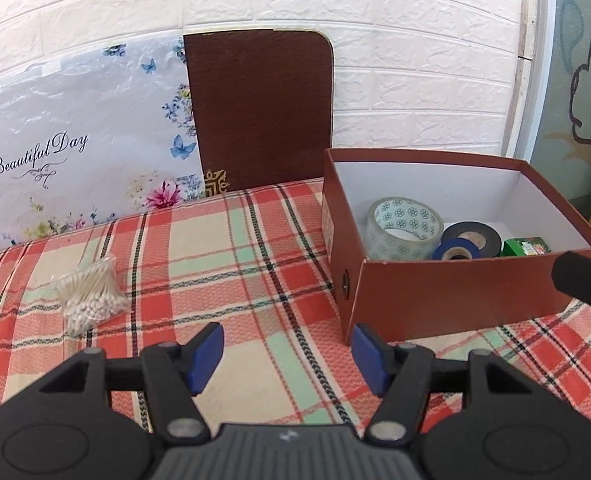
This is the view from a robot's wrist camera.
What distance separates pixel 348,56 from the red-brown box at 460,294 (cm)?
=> 39.4 centimetres
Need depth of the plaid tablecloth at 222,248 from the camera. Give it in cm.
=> 38.8 centimetres
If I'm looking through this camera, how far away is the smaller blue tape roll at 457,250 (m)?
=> 0.330 metres
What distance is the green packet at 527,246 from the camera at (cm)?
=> 33.5 centimetres
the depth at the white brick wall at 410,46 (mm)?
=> 484 millimetres
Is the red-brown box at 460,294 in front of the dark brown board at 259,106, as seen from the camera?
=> yes
